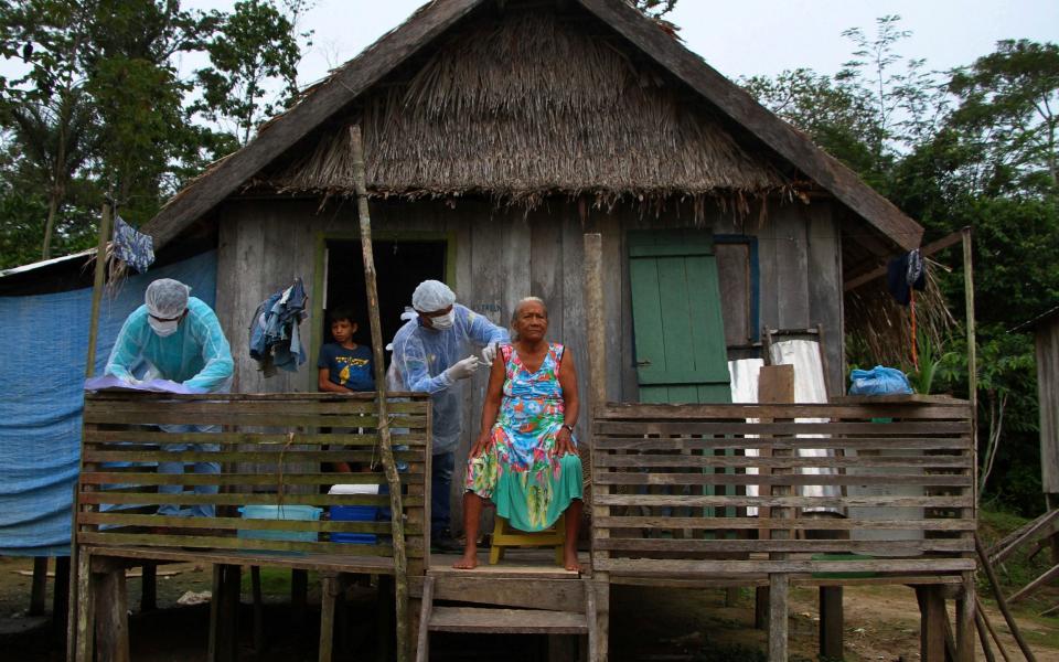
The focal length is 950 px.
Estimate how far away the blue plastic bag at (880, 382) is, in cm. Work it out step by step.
Opposite edges: (848, 388), (912, 388)
Physical size ≈ 37.1 cm
Apparent size = 912 - 848 = 64 px
Distance = focal length * physical size / apparent size = 950 * 37.1 / 64 = 550.7 cm
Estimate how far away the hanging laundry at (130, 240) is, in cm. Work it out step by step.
Opposite edges: (112, 233), (154, 260)
Physical size ≈ 32.4 cm
Apparent size = sqrt((154 - 112)^2 + (260 - 233)^2) = 50 px
Distance = focal length * physical size / apparent size = 950 * 32.4 / 50 = 615.6 cm
